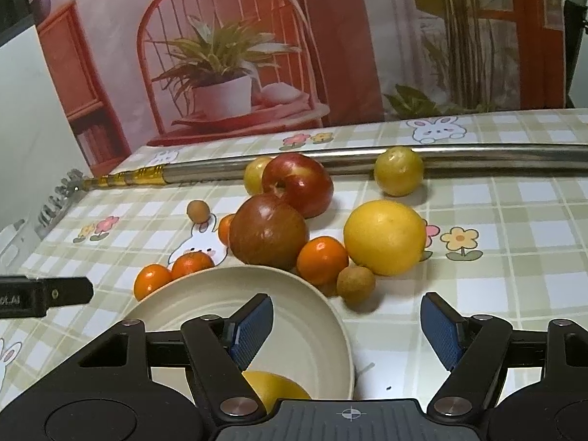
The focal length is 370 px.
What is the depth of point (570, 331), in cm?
7.8
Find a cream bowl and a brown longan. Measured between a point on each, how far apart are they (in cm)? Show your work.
Cream bowl: at (315, 342), depth ≈ 23.8 cm
Brown longan: at (355, 284), depth ≈ 25.5 cm
Difference in the image plane ≈ 4.6 cm
Depth difference = 25.5 - 23.8 = 1.7 cm
Distance = sqrt(difference in the image plane^2 + depth difference^2) = sqrt(4.6^2 + 1.7^2) = 4.9 cm
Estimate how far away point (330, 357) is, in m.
0.222
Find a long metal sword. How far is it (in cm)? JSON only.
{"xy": [510, 156], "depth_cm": 35.6}
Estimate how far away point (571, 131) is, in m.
0.423
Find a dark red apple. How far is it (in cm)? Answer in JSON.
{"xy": [269, 231], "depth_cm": 27.7}
